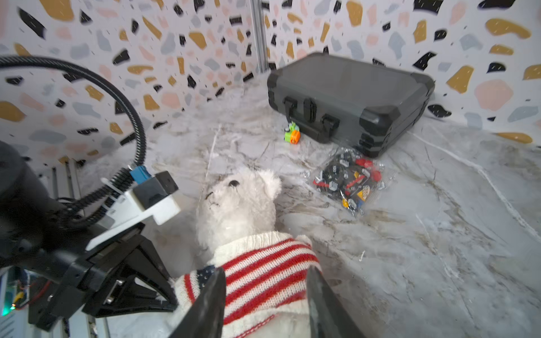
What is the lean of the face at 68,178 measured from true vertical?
90°
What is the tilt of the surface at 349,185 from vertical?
67°
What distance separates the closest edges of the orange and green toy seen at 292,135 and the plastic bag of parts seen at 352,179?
0.105 metres
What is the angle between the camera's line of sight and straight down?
45°
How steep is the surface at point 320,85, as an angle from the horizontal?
1°
